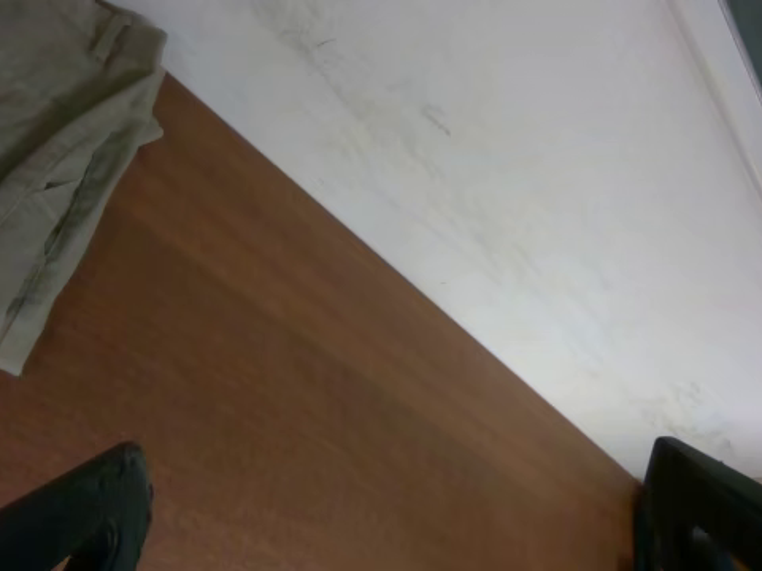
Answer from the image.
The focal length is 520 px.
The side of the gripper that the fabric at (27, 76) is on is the left.
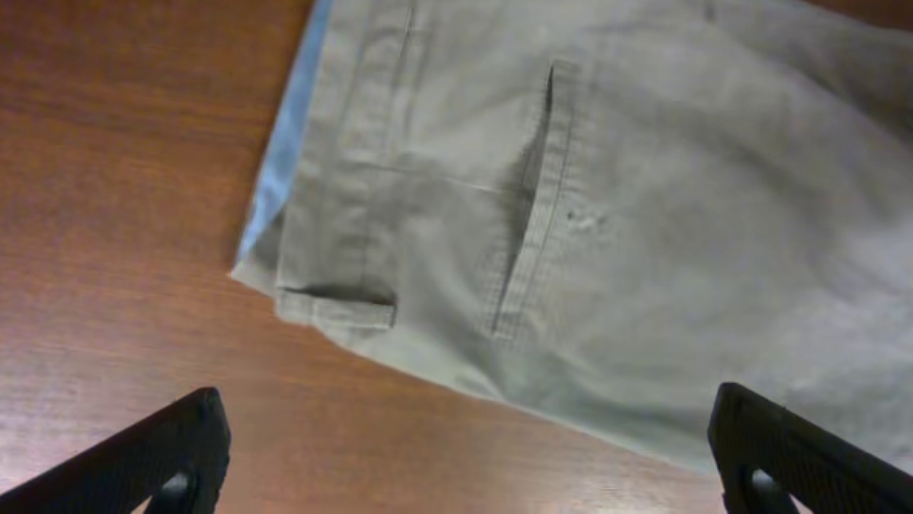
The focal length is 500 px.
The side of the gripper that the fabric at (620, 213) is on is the right.
